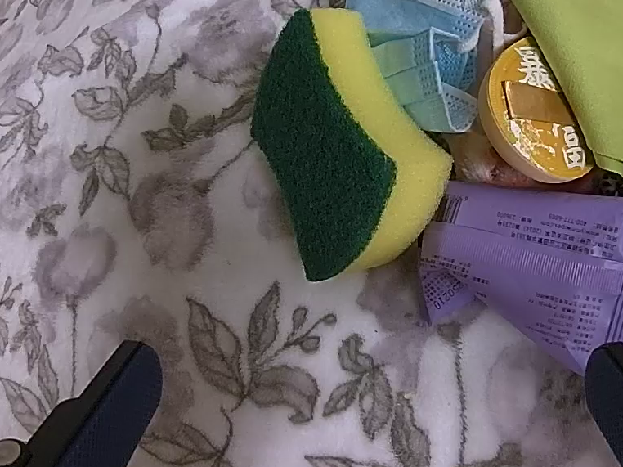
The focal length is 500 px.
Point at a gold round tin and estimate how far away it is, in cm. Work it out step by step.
Location: (526, 114)
Edge pixels: (494, 62), (560, 184)
Apparent span = sqrt((560 - 494)^2 + (184 - 62)^2) = 139 px
Actual span ≈ 4.4 cm
Depth = focal length * actual span / apparent span = 500 * 4.4 / 139 = 15.8 cm
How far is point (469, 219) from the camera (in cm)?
17.5
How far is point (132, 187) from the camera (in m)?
0.261
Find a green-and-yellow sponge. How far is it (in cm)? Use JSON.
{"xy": [347, 144], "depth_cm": 16.9}
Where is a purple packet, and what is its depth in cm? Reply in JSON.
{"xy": [544, 270], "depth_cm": 15.5}
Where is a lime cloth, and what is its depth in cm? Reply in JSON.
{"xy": [577, 33], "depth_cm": 15.3}
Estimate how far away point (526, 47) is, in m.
0.161
